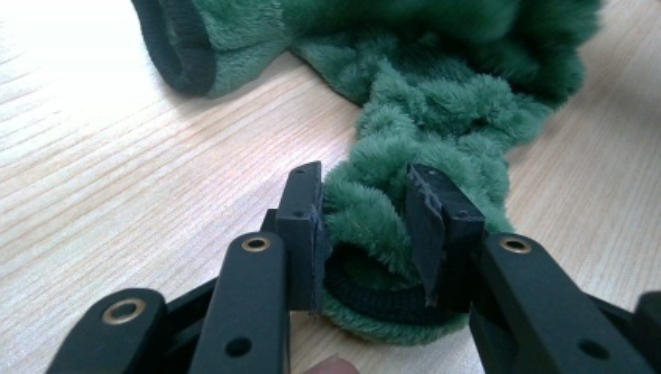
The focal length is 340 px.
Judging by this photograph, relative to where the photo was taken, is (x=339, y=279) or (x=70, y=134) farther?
(x=70, y=134)

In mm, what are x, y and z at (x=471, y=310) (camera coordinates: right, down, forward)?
(30, 26, 72)

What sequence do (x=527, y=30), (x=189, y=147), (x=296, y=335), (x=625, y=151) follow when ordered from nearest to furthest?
(x=296, y=335) → (x=189, y=147) → (x=527, y=30) → (x=625, y=151)

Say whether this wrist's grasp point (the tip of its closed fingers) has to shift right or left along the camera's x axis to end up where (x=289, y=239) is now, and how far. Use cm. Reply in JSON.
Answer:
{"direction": "left", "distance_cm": 1.8}

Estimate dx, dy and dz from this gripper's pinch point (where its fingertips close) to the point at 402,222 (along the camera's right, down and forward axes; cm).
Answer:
(1.1, 0.2, -1.9)

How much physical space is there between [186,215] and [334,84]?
0.266 feet

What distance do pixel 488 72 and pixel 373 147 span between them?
7.8cm

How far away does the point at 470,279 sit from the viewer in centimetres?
7.4

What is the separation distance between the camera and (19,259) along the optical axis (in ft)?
0.296

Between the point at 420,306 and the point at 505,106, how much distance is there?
8.5 centimetres

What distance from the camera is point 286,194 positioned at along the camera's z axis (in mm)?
80

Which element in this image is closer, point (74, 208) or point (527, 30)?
point (74, 208)

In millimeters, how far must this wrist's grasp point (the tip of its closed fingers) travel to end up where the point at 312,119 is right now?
45

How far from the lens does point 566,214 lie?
135 millimetres

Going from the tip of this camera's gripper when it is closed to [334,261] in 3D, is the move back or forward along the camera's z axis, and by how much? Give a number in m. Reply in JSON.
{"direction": "back", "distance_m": 0.021}

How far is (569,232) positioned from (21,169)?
0.628ft

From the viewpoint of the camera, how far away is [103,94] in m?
0.123

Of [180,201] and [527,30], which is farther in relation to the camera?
[527,30]

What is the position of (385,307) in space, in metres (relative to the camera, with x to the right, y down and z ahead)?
(0.014, 0.030, 0.084)

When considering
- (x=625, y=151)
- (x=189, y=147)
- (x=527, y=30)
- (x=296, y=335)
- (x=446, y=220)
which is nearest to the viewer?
(x=446, y=220)

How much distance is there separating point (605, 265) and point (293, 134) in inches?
5.01

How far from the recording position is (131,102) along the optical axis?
0.405ft

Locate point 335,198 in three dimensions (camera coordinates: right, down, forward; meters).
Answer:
(0.001, 0.003, 0.093)

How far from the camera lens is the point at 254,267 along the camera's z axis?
2.43 inches

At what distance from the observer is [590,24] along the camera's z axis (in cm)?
13.3

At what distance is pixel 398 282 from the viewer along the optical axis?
0.294ft

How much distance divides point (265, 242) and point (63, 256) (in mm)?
66
